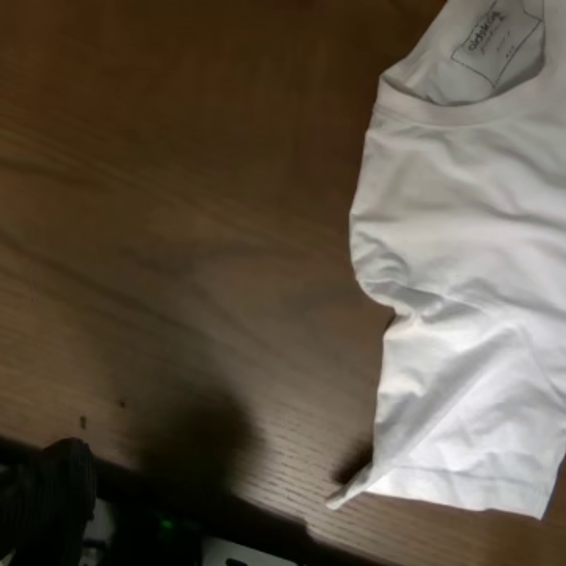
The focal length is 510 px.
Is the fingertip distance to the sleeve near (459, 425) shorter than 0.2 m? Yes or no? No.
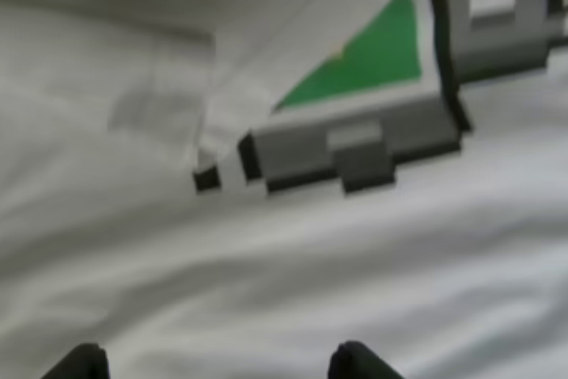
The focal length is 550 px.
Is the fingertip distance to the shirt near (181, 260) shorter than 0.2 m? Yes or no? Yes.
